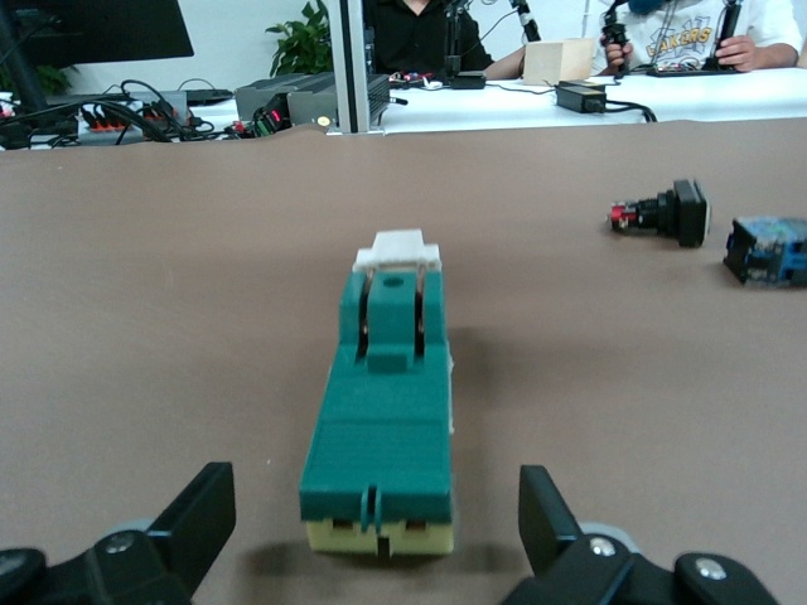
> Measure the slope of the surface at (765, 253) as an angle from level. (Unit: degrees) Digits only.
88
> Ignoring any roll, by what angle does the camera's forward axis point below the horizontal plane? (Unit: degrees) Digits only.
30
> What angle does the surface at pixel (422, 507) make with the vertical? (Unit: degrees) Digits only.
7
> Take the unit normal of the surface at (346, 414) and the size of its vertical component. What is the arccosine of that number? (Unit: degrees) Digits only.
1
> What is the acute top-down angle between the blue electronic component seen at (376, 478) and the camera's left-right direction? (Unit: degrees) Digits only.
86
